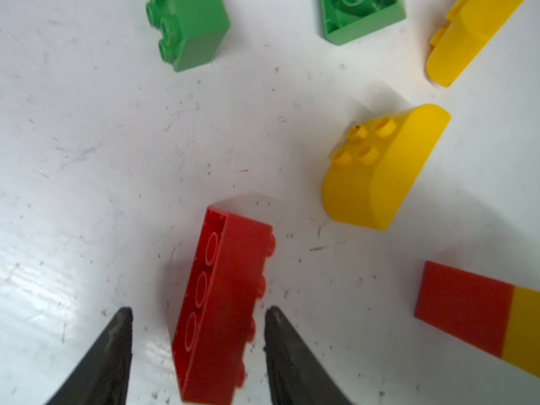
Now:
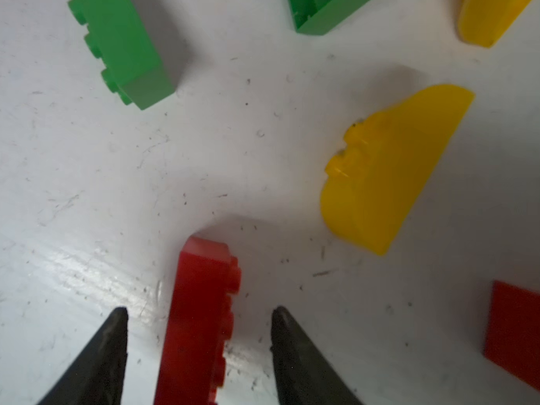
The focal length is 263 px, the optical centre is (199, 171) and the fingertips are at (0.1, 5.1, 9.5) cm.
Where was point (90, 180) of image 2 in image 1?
[109, 134]
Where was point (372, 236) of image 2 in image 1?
[381, 214]
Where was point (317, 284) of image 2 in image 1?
[312, 258]
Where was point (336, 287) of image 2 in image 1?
[326, 261]
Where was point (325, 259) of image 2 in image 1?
[320, 236]
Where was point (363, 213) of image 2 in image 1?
[376, 196]
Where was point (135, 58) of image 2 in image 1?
[205, 13]
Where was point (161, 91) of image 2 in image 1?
[203, 58]
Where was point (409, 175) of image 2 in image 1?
[408, 170]
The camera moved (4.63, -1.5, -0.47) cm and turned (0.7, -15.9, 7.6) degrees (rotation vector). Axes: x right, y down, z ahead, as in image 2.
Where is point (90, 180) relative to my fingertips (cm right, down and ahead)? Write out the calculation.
Match in image 1: (109, 134)
Lens distortion: small
Corrected for the turn = (109, 134) rotated by (-0.7, 15.9, -7.6) degrees = (182, 146)
Parallax in x = 182 - 90 = 92 px
Pixels from centre = 182 - 199 = -17 px
Depth = (focal length * move right - pixels from centre * move ahead) / parallax = (263 * 4.63 - (-17) * (-0.47)) / 92 = (1217.69 - 7.99) / 92 = 1209.7 / 92 = 13.1 cm
Right of the camera = (x - centre x) * depth / focal length = (90 - 199) * 13.1 / 263 = -5.4 cm
Down from the camera = (y - centre y) * depth / focal length = (180 - 171) * 13.1 / 263 = 0.4 cm
Offset = (right, down, depth) - fingertips = (-5.4, 0.4, 13.1) - (0.1, 5.1, 9.5) = (-5.5, -4.7, 3.6) cm
Would the fingertips close on that exact spot? no
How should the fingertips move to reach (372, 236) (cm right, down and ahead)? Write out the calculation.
Match in image 1: (381, 214)
Lens distortion: small
Corrected for the turn = (381, 214) rotated by (-0.7, 15.9, -7.6) degrees = (526, 193)
Parallax in x = 526 - 372 = 154 px
Pixels from centre = 526 - 199 = 327 px
Depth = (focal length * move right - pixels from centre * move ahead) / parallax = (263 * 4.63 - 327 * (-0.47)) / 154 = (1217.69 - (-153.69)) / 154 = 1371.38 / 154 = 8.9 cm
Right of the camera ~ 5.8 cm
Down from the camera ~ 2.0 cm
Offset = (right, down, depth) - fingertips = (5.8, 2.0, 8.9) - (0.1, 5.1, 9.5) = (5.7, -3.1, -0.6) cm
Would the fingertips close on that exact spot? no
